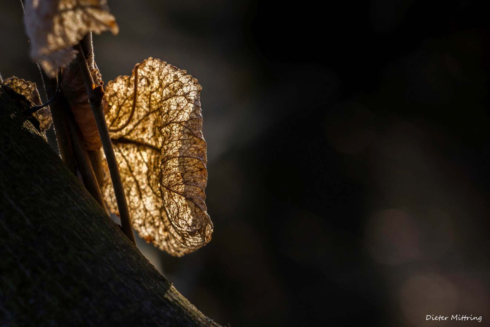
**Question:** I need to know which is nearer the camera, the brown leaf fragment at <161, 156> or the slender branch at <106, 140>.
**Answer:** slender branch

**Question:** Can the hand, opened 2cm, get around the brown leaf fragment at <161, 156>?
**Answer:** no

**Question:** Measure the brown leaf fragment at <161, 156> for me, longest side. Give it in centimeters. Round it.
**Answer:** 7

